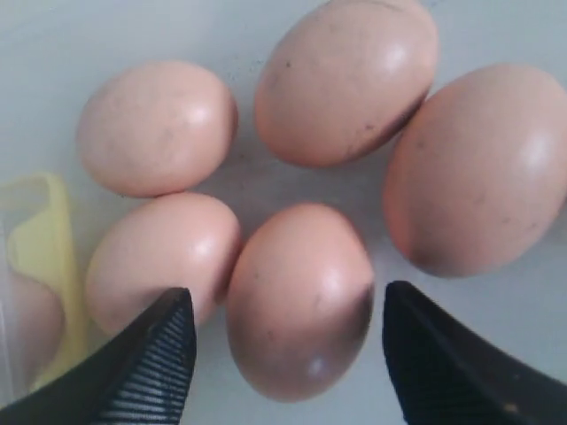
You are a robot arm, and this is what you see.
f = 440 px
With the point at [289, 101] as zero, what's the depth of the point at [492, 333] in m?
0.023 m
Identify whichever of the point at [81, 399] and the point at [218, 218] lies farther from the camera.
The point at [218, 218]
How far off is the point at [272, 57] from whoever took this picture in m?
0.124 m
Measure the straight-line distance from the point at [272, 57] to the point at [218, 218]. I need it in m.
0.049 m
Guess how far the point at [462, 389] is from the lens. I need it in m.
0.073 m
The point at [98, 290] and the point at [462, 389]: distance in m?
0.102 m
